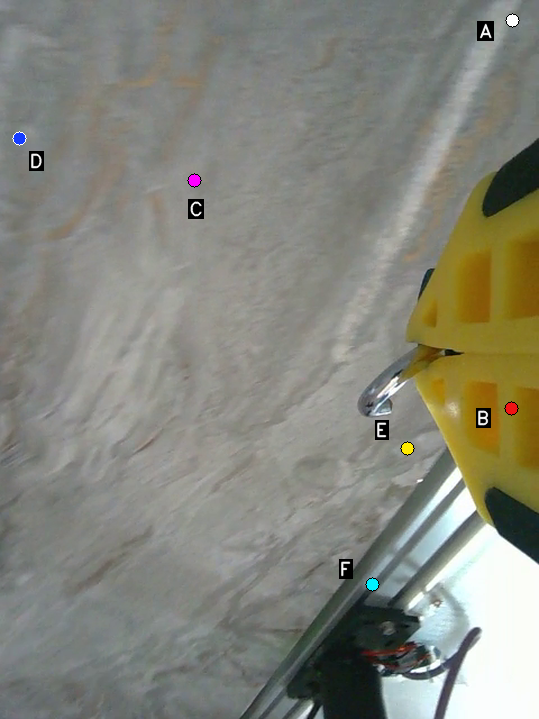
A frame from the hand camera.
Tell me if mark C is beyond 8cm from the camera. yes
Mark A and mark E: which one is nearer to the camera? mark A
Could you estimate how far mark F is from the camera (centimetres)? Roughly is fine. approx. 37cm
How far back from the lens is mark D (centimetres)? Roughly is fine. approx. 17cm
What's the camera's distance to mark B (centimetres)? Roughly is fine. approx. 6cm
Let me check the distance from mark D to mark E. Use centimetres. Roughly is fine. approx. 25cm
